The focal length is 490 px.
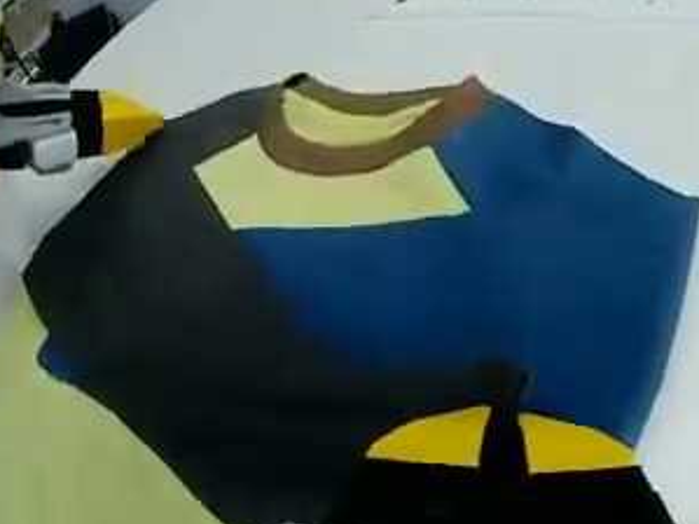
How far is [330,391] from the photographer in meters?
0.158

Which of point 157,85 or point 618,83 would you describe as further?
point 157,85

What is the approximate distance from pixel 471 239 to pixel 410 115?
0.259 feet

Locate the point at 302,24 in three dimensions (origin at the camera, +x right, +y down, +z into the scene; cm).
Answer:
(-4.7, -19.3, 37.9)

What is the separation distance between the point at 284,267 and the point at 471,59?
0.164m

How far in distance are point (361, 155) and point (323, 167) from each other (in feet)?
0.061

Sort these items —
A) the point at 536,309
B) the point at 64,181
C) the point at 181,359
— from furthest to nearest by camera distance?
the point at 64,181, the point at 181,359, the point at 536,309

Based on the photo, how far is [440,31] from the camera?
0.954 feet

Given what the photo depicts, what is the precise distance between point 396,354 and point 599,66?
0.183 meters

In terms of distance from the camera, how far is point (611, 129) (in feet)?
0.626

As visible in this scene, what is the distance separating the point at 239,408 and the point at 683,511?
0.481 feet

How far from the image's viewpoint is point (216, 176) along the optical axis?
0.258 metres

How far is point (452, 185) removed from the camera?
0.594 feet

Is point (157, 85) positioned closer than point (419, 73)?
No

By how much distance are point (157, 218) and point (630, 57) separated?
27.1 centimetres

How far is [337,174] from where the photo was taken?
0.216m

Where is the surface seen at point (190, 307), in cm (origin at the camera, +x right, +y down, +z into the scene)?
(-7.2, 2.2, 21.3)

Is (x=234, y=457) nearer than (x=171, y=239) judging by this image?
Yes

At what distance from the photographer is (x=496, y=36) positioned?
0.874 ft

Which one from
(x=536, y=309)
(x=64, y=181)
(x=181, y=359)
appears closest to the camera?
(x=536, y=309)

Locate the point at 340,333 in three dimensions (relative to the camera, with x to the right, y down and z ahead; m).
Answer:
(-0.004, 0.025, 0.170)

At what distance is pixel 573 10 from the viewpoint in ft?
0.835

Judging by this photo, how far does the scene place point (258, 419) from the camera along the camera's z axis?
0.543 feet
